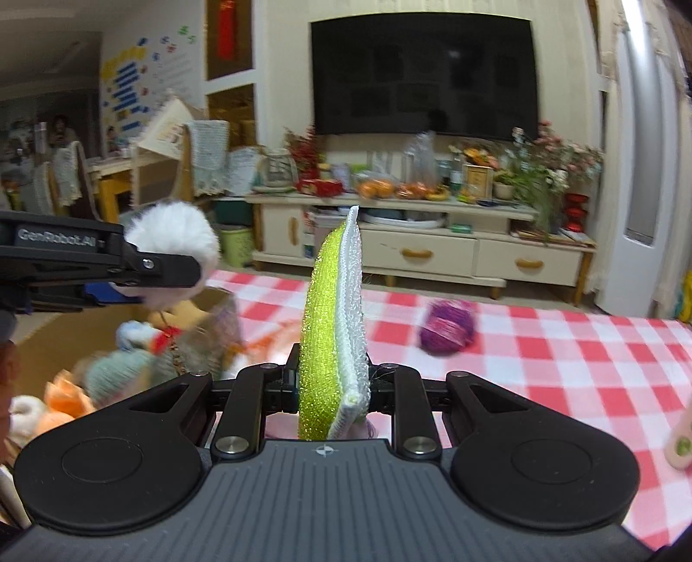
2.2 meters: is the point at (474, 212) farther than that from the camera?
No.
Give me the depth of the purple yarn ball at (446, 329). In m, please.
0.37 meters.
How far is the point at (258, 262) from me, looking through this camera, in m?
1.75 meters.
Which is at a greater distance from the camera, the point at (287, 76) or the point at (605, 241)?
The point at (287, 76).
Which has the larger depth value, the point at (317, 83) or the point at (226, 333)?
The point at (317, 83).
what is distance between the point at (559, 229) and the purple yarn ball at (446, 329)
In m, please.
1.29 meters.
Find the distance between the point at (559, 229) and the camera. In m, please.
1.21 meters.
